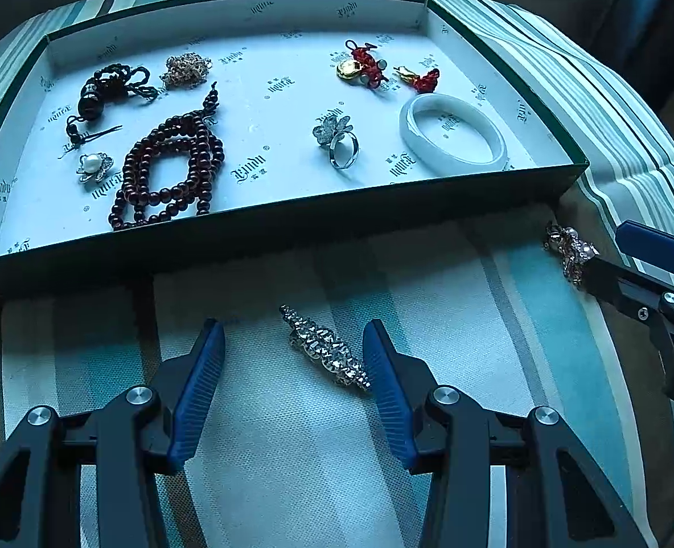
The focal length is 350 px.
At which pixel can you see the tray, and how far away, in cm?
[573,164], 15.3 cm

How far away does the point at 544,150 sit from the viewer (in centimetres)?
19.0

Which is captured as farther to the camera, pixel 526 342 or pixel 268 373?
pixel 526 342

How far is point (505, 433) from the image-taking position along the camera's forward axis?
0.075m

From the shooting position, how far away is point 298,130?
6.85 inches

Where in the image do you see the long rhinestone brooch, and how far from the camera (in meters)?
[326, 350], 0.123 meters

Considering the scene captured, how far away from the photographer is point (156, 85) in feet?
0.583

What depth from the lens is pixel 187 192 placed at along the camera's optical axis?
12.5 centimetres

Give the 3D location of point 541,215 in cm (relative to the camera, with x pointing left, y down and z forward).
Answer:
(-12.2, -3.1, 18.0)

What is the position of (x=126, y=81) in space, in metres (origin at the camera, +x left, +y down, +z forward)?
(0.129, -0.119, 0.164)

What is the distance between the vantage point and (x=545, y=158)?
191mm

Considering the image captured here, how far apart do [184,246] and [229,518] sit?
9.9cm

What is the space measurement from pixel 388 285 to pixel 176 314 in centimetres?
8.6

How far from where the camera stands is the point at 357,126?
183 millimetres

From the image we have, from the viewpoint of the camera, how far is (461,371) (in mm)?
134

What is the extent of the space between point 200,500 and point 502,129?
0.266m

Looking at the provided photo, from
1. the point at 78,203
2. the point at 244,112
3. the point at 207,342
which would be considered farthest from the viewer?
the point at 244,112

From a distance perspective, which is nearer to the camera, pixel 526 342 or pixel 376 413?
pixel 376 413

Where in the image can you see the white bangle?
(454, 137)

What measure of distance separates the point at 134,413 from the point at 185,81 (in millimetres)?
196
